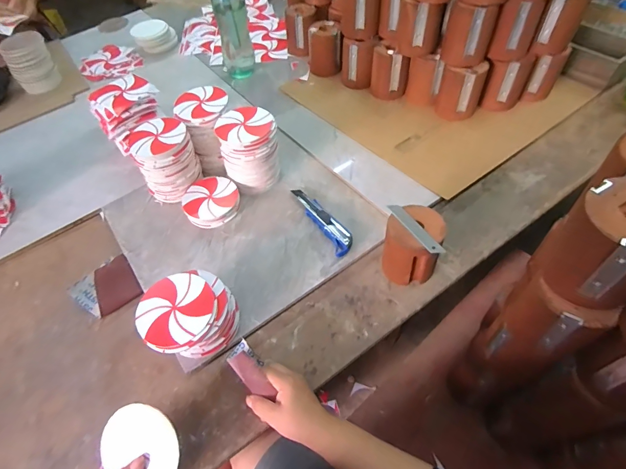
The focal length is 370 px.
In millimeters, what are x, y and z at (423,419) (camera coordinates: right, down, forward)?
(194, 328, 671)

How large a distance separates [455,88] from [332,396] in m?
0.888

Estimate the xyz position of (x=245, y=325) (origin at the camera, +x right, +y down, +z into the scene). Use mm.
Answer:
(-101, 134, 538)

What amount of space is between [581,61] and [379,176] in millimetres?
525

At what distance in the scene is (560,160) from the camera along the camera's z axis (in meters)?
0.707

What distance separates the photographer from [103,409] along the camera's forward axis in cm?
49.7

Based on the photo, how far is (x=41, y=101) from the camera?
0.935m

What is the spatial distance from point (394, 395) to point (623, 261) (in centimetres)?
47.7

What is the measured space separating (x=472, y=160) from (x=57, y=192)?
0.837m

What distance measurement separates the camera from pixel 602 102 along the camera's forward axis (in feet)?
2.583

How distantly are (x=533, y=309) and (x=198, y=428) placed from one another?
0.427 meters

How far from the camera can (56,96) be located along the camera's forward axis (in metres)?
0.942

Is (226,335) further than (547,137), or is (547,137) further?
(547,137)

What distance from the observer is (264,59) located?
3.219 feet

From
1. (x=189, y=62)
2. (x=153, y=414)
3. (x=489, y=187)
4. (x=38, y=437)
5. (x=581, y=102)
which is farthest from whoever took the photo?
(x=189, y=62)

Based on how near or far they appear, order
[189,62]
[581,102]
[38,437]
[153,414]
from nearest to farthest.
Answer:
1. [153,414]
2. [38,437]
3. [581,102]
4. [189,62]

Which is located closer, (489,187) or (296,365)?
(296,365)

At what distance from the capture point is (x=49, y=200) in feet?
2.401

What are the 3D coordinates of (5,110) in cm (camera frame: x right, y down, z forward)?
(-80.7, -32.6, 91.2)

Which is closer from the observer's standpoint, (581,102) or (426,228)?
(426,228)

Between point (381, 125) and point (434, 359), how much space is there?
48.1 cm

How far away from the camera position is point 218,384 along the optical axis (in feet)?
1.645

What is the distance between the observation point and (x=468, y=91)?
73.1 centimetres
